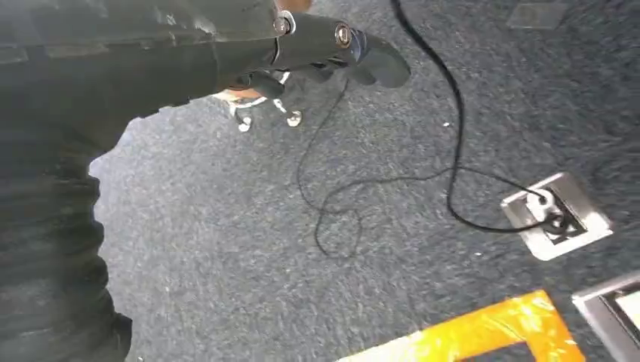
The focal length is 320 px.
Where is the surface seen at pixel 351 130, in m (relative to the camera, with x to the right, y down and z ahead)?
(0.064, -0.130, 0.803)

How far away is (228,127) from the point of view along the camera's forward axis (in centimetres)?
106.9

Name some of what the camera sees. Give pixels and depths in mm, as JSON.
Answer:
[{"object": "floor socket box", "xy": [555, 215], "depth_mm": 516}]

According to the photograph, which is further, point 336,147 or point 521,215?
point 336,147

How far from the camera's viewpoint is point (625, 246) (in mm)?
469

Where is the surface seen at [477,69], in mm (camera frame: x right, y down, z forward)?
(321, -241, 679)

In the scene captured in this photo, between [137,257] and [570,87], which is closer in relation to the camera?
[570,87]

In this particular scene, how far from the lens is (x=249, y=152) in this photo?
0.975 metres

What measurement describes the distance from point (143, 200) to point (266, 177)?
603 mm

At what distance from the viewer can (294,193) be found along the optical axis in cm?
83.3

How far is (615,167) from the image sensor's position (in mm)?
504

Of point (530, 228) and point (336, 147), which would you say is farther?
point (336, 147)

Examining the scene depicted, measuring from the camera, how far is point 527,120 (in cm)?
59.5

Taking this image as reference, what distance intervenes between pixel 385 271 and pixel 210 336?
0.516 m

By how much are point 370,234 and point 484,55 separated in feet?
1.478

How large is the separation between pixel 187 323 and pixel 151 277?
0.803ft

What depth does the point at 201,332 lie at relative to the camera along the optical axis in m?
0.863

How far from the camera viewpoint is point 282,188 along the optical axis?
0.861 meters
